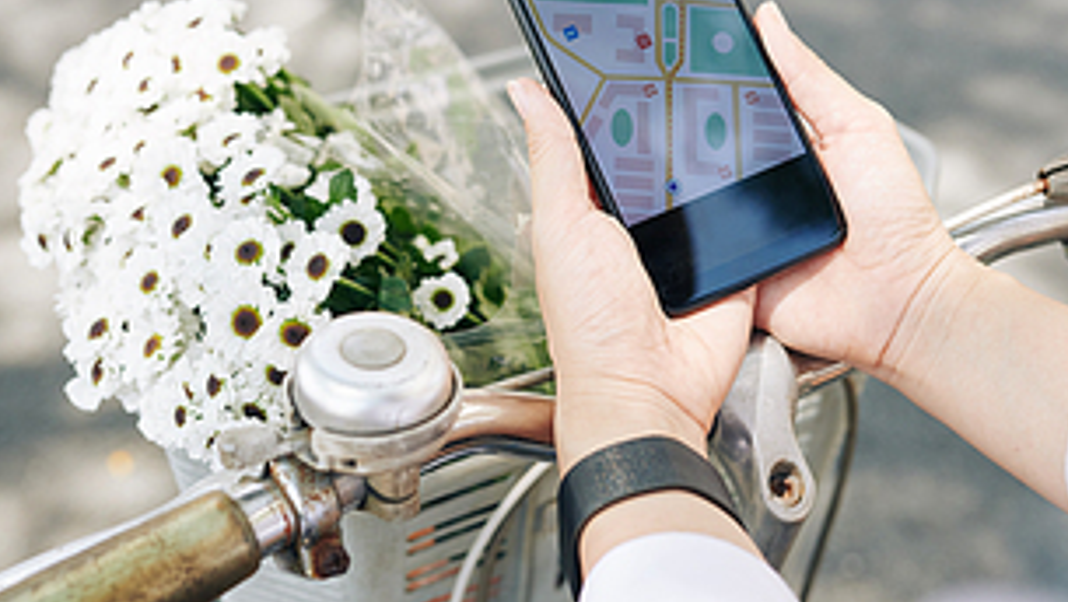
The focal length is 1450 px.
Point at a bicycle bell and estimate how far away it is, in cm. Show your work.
Pixel: (376, 404)
Endpoints: (358, 316), (400, 516)
Size in pixels = sqrt((400 - 358)^2 + (516 - 316)^2) = 204 px
Physical size: about 5.5 cm
Depth = focal length * physical size / size in pixels = 1450 * 5.5 / 204 = 39.1 cm
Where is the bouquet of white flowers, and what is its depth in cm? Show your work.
Pixel: (225, 222)
Endpoints: (29, 124), (526, 313)
Size in pixels = sqrt((526 - 29)^2 + (313 - 124)^2) = 532 px
Physical size: about 18.3 cm
Depth = focal length * physical size / size in pixels = 1450 * 18.3 / 532 = 49.9 cm
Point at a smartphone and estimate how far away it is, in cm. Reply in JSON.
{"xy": [660, 71], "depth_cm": 52.9}
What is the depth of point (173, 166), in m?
0.500
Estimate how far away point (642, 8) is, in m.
0.527
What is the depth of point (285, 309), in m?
0.472
